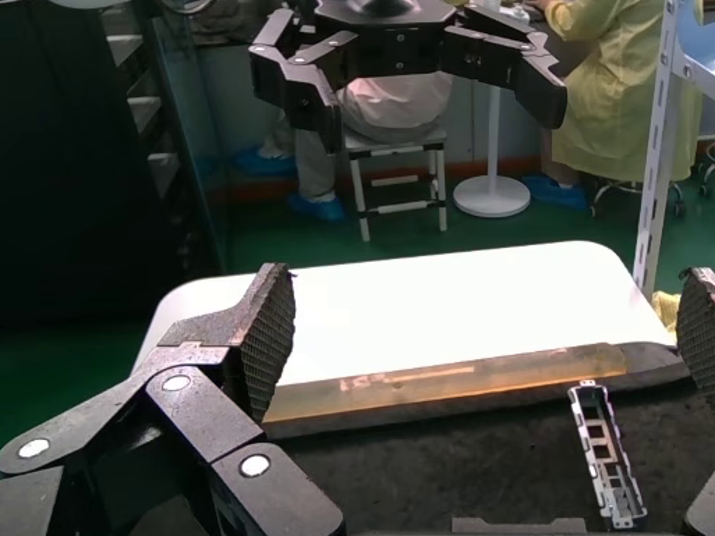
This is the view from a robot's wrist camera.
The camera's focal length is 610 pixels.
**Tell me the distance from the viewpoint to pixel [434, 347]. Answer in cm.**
It's roughly 64.8 cm from the lens.

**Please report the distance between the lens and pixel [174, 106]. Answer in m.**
Approximately 1.782 m.

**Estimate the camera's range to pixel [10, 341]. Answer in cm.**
The depth is 222.2 cm.

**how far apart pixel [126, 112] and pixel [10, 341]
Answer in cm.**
The distance is about 96.5 cm.

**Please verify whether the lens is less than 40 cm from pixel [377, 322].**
no

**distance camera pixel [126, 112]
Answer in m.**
The camera is 1.757 m from pixel [126, 112].

